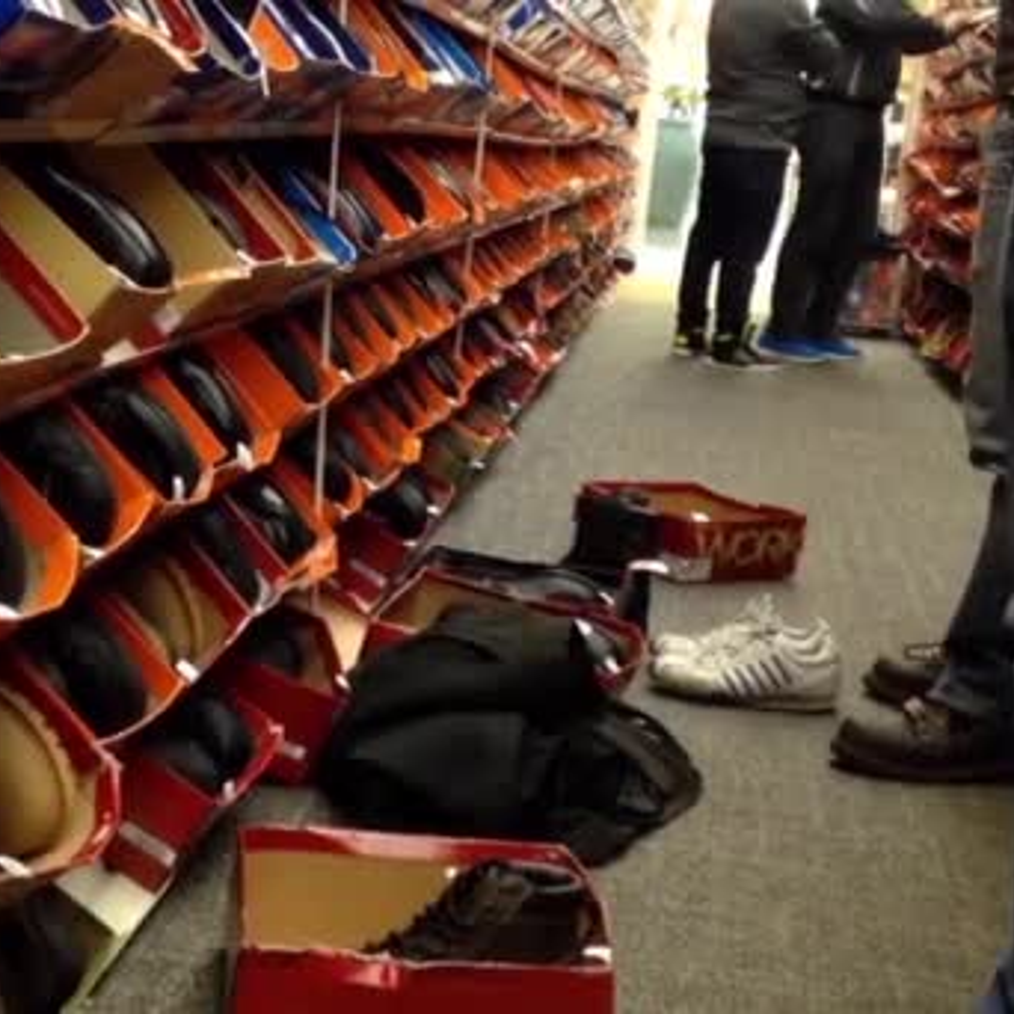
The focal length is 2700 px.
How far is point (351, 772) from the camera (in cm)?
331.6
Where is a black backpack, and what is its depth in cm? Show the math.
Position in the image: (502, 739)
Endpoints: (345, 713), (698, 772)
Span in pixels = √((698 − 345)² + (772 − 713)²) = 358 px
Real span ≈ 44.5 cm
Depth = focal length × real span / span in pixels = 2700 × 44.5 / 358 = 335.6 cm
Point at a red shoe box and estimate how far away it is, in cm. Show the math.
Position in the image: (718, 532)
Endpoints: (582, 490), (799, 558)
Span in pixels = √((799 − 582)² + (558 − 490)²) = 227 px
Real span ≈ 38.8 cm
Depth = focal length × real span / span in pixels = 2700 × 38.8 / 227 = 461.5 cm
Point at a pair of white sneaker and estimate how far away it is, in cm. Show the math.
Position in the image: (754, 662)
Endpoints: (656, 662), (840, 665)
Span in pixels = √((840 − 656)² + (665 − 662)²) = 184 px
Real span ≈ 26.4 cm
Depth = focal length × real span / span in pixels = 2700 × 26.4 / 184 = 387.4 cm
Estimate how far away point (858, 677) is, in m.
4.086
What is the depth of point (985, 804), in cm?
352.0
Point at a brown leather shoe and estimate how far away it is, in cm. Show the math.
Position in the image: (926, 745)
Endpoints: (831, 742), (1012, 751)
Span in pixels = √((1012 − 831)² + (751 − 742)²) = 181 px
Real span ≈ 24.1 cm
Depth = focal length × real span / span in pixels = 2700 × 24.1 / 181 = 359.5 cm
